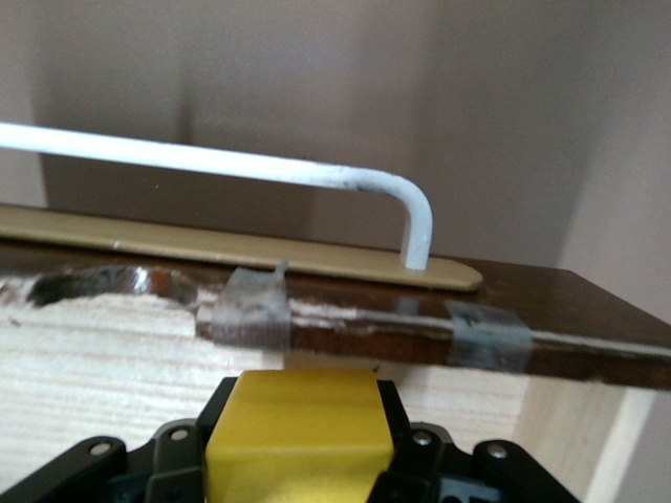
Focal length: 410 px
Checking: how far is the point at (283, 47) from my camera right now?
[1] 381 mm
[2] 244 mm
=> 2
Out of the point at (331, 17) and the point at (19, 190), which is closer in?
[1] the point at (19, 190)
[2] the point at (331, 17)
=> 2
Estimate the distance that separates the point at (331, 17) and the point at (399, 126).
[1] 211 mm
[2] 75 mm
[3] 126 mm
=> 2
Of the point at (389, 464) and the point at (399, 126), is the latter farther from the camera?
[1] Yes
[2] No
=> 1
